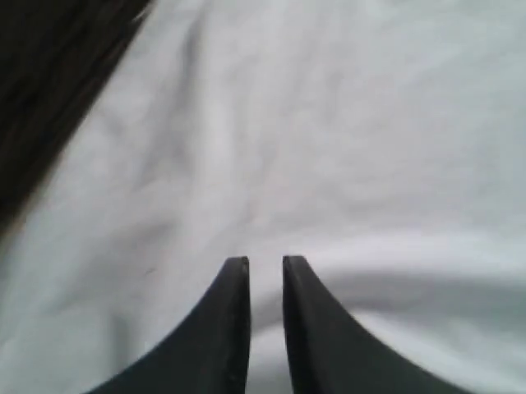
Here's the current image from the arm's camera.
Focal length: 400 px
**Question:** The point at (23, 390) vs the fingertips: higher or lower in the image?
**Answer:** lower

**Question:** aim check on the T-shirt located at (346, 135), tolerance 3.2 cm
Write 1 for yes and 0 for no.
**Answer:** 0

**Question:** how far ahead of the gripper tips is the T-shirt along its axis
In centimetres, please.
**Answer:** 12.6 cm

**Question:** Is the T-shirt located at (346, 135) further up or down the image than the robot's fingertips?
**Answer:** up

